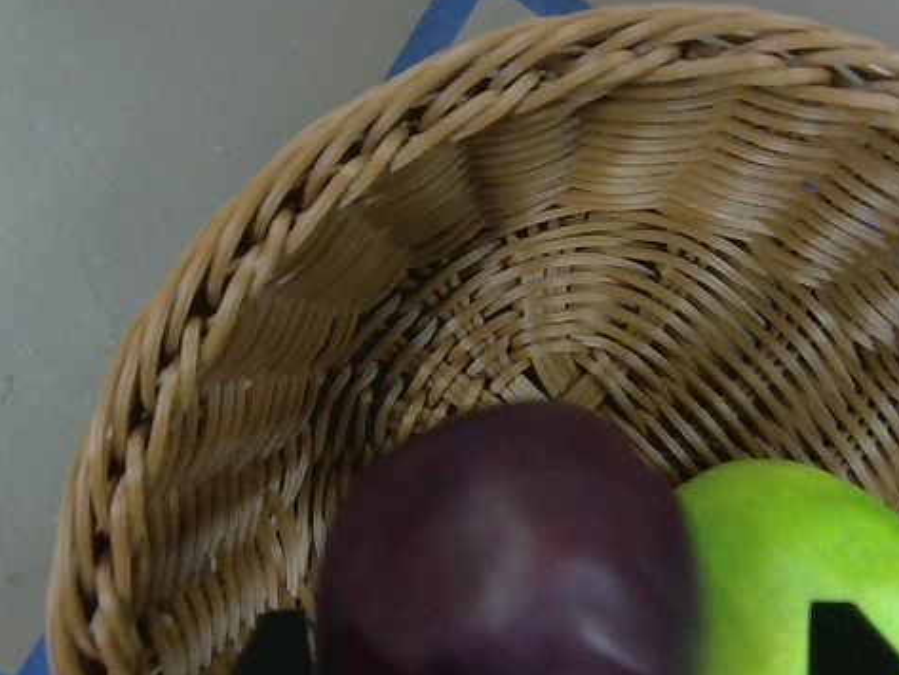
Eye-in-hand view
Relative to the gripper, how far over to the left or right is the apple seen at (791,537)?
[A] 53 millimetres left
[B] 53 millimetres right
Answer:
[B]
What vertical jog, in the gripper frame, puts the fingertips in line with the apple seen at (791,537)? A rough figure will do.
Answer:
7 millimetres up.
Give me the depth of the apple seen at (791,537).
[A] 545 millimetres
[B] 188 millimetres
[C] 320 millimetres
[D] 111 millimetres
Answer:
[B]
